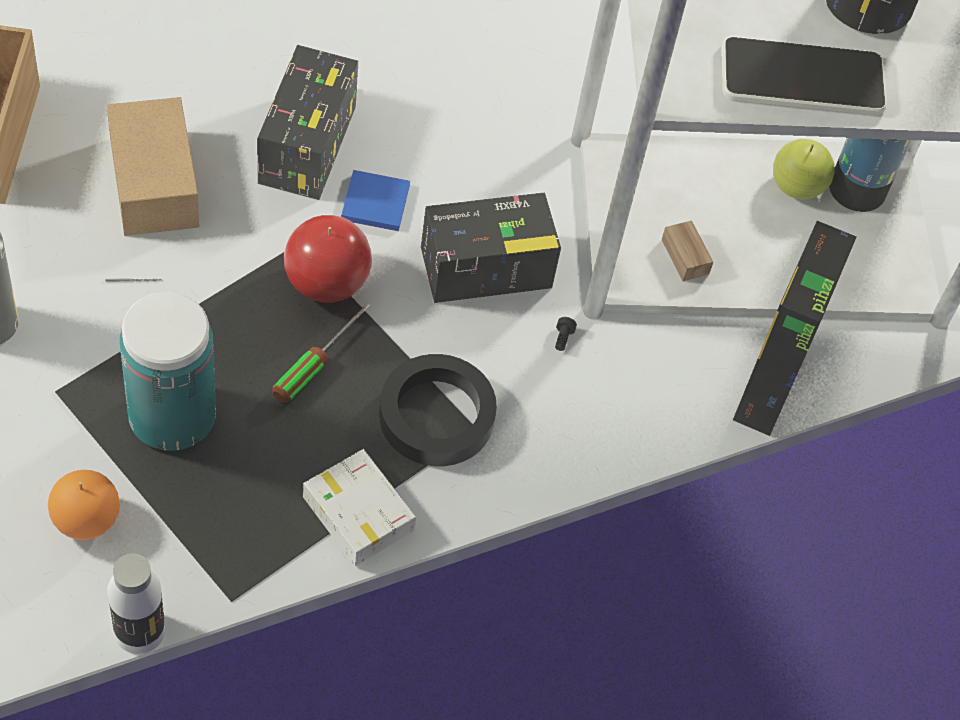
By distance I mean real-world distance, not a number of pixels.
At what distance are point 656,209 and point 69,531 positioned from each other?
66.9cm

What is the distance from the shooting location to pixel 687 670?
2.501 m

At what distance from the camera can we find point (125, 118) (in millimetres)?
1849

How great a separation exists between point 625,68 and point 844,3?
1.294 feet

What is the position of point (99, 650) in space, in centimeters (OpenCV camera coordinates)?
(-32.3, 24.7, 160.7)

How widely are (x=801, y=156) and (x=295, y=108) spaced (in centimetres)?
50.5

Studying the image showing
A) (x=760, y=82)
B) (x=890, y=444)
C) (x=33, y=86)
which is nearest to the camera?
(x=760, y=82)

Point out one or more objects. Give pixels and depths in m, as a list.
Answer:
- block [687,250]: 1.853 m
- box [359,507]: 1.671 m

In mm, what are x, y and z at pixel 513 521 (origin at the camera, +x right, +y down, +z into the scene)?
(30, 146, 1712)

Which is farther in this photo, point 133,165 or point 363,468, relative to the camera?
point 133,165

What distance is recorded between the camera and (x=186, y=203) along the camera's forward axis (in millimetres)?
1817

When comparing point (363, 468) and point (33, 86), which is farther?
point (33, 86)

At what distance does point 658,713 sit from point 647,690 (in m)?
0.034

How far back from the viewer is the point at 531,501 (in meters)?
1.725

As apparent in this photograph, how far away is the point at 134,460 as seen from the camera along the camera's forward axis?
1.706 meters

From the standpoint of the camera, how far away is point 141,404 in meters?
1.652

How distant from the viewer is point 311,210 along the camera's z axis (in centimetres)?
187.9

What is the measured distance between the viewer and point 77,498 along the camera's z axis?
1620 mm
